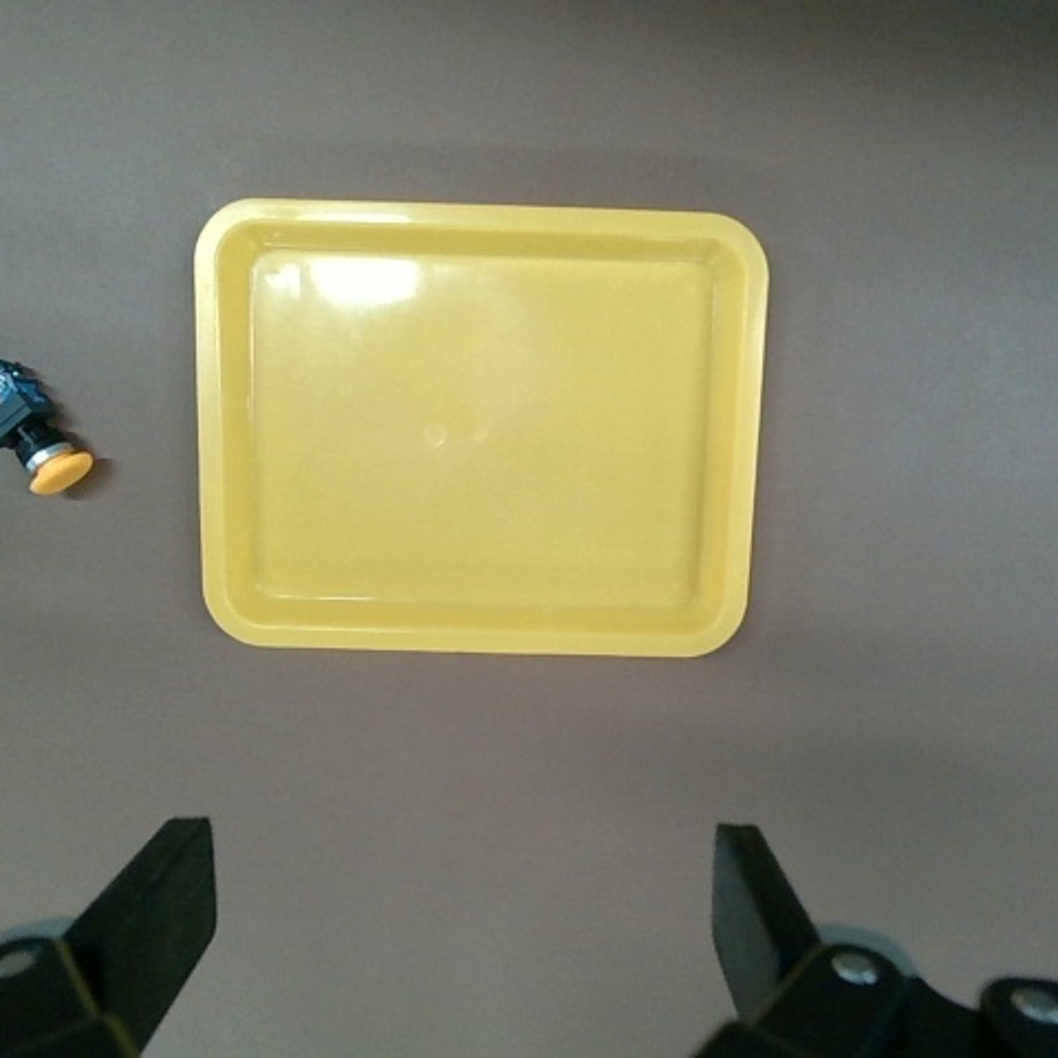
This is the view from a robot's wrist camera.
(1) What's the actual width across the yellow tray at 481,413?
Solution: roughly 33.3 centimeters
